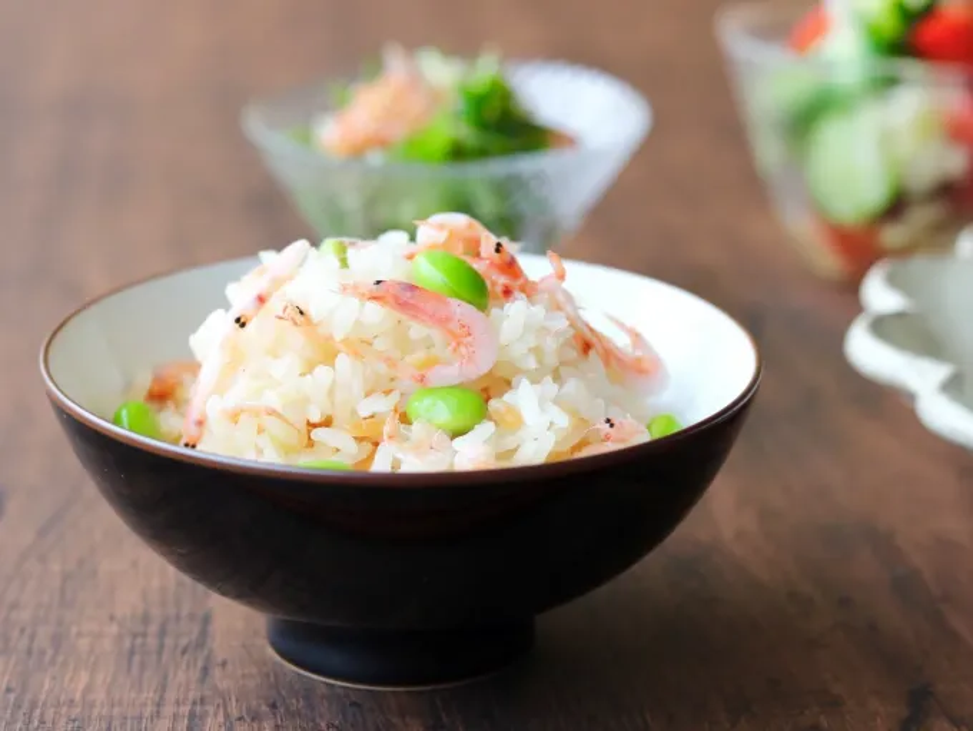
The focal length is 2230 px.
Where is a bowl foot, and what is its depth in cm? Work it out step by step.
Location: (397, 653)
Opposite edges: (271, 647), (525, 653)
Size in pixels = √((525 - 271)² + (653 - 647)²) = 254 px
Real size ≈ 4.4 cm
Depth = focal length × real size / size in pixels = 2230 × 4.4 / 254 = 38.6 cm
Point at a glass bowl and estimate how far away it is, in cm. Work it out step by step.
Location: (467, 185)
Opposite edges: (275, 179), (641, 142)
Size in pixels = √((641 - 275)² + (179 - 142)²) = 368 px
Real size ≈ 9.4 cm
Depth = focal length × real size / size in pixels = 2230 × 9.4 / 368 = 57.0 cm
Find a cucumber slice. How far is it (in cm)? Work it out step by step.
Location: (850, 165)
Opposite edges: (846, 108), (854, 225)
Size in pixels = √((854 - 846)² + (225 - 108)²) = 117 px
Real size ≈ 3.1 cm
Depth = focal length × real size / size in pixels = 2230 × 3.1 / 117 = 59.1 cm
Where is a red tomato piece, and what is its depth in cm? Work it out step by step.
Location: (852, 245)
Opposite edges: (819, 223), (876, 261)
Size in pixels = √((876 - 819)² + (261 - 223)²) = 69 px
Real size ≈ 1.8 cm
Depth = focal length × real size / size in pixels = 2230 × 1.8 / 69 = 58.2 cm
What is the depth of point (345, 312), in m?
0.380
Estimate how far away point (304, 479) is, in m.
0.348
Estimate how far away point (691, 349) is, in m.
0.415
